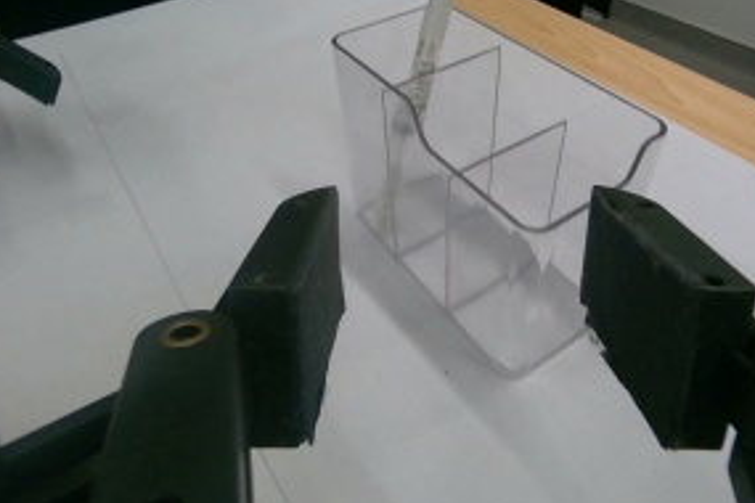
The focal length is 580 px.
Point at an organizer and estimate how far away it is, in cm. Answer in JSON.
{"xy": [478, 173], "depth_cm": 21.0}
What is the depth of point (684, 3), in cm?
169.3
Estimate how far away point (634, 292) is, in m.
0.085
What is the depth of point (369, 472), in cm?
20.7
